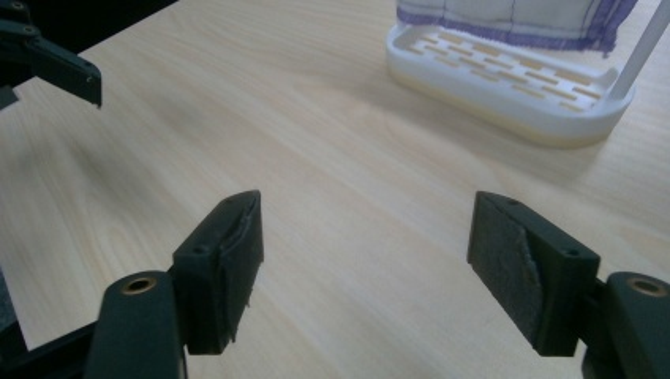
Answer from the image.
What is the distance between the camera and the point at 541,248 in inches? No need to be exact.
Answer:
about 3 inches
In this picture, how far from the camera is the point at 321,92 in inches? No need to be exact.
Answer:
about 11 inches
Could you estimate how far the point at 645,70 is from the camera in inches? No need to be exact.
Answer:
about 9 inches
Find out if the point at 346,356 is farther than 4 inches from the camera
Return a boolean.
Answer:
true
